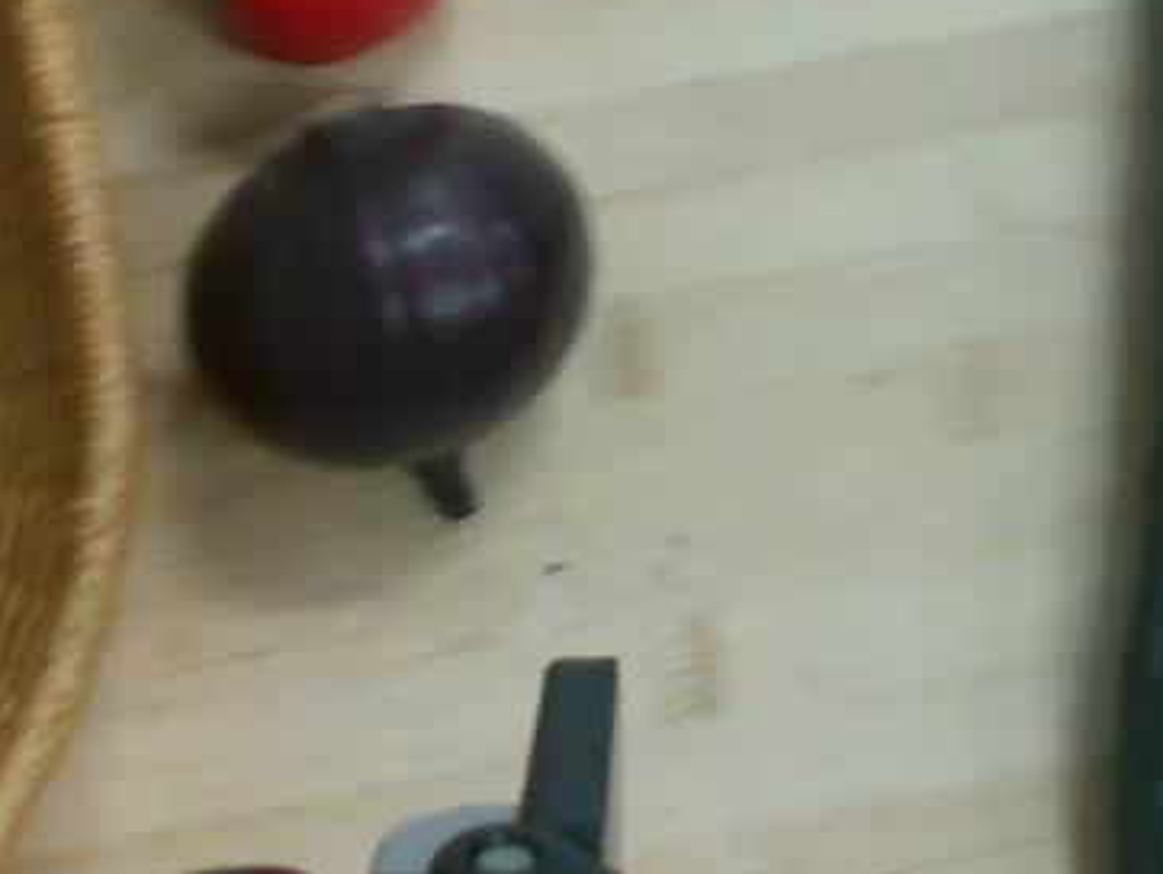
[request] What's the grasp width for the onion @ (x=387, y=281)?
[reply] 0.071 m
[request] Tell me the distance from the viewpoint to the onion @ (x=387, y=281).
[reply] 0.362 m
